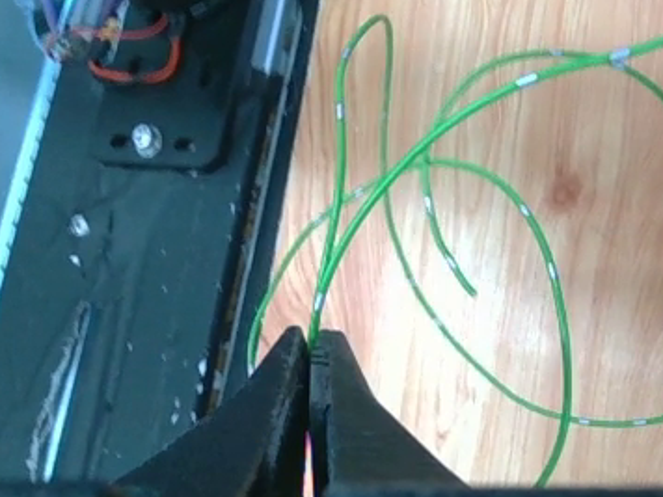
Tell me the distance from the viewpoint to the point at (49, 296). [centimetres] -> The camera is 37.0 cm from the point at (49, 296).
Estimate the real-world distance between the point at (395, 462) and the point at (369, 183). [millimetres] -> About 247 mm.
